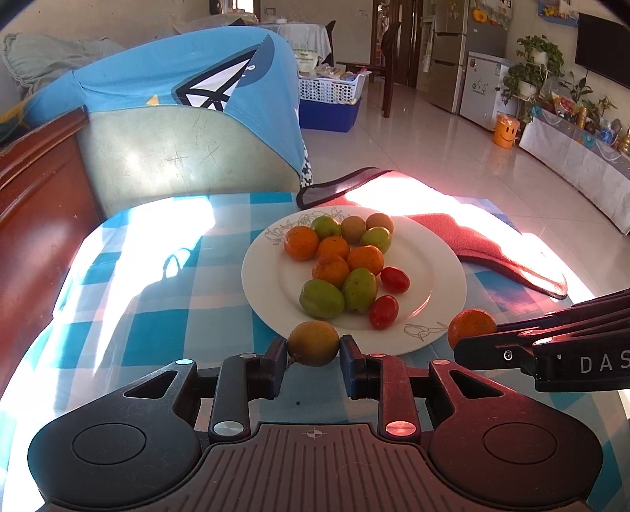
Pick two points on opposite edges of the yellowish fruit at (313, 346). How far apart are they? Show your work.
Physical span ≈ 2.2 cm
Endpoints: (313, 321), (313, 366)
Apparent span = 366 − 321 = 45 px
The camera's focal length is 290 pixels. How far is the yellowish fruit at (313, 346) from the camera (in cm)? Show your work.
Distance from the camera = focal length × physical span ÷ apparent span = 290 × 2.2 ÷ 45 = 14.2 cm
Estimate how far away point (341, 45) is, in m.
3.380
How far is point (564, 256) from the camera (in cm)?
90.0
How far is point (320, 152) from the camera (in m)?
1.389
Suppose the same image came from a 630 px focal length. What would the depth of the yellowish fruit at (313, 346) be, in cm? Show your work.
Distance from the camera = focal length × physical span ÷ apparent span = 630 × 2.2 ÷ 45 = 30.8 cm
